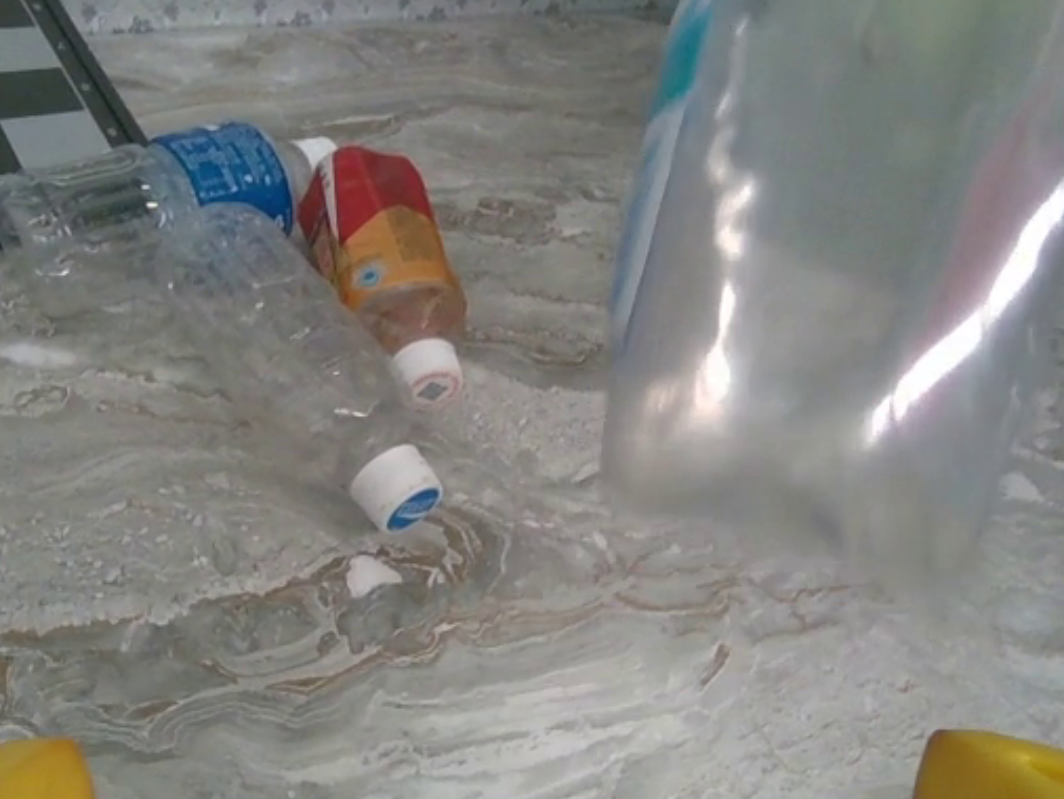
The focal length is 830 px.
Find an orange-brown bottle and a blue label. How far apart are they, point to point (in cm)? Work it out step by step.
Orange-brown bottle: pixel (366, 219), depth ≈ 37.4 cm
Blue label: pixel (232, 160), depth ≈ 37.4 cm
Offset in the image plane ≈ 6.7 cm
Depth offset = 37.4 - 37.4 = 0.0 cm
Distance = √(offset in the image plane² + depth offset²) = √(6.7² + 0.0²) = 6.7 cm
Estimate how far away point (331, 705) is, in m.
0.299
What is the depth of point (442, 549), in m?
0.348
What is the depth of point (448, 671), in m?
0.316
